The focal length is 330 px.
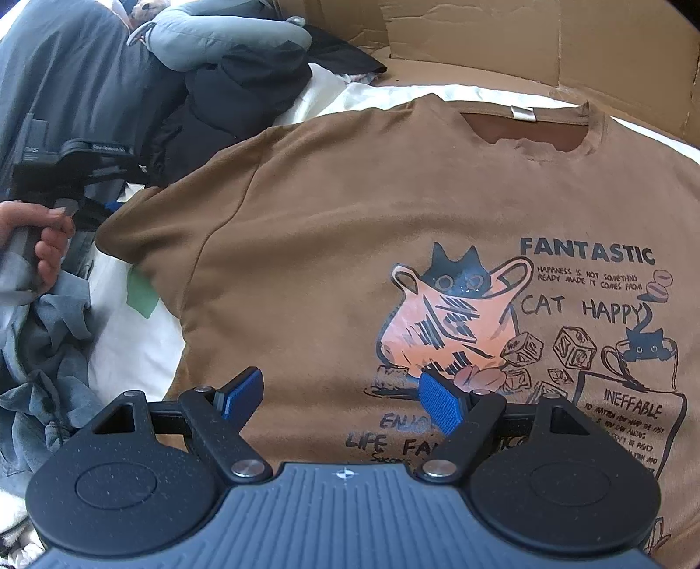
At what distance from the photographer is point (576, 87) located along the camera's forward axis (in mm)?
326

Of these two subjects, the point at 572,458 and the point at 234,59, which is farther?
the point at 234,59

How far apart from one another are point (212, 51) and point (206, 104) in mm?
109

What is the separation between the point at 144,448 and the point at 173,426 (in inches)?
1.04

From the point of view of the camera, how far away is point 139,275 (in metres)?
0.298

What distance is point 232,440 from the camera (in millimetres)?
65

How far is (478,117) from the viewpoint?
291 mm

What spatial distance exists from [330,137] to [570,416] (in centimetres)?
31.7

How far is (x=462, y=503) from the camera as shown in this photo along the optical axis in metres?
0.046

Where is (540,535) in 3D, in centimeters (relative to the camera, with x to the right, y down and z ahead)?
(3.0, 3.7, 3.4)

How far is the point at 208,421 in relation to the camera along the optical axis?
0.072 m

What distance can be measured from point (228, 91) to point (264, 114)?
0.249ft

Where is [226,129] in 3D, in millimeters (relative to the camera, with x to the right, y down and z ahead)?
(-171, -235, 368)

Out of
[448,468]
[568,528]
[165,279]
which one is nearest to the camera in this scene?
[568,528]

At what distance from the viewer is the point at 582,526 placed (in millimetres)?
33

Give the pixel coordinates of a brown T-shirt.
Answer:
[350,219]

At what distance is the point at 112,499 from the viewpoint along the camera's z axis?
3.7 centimetres

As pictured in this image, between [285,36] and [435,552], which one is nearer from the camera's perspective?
[435,552]
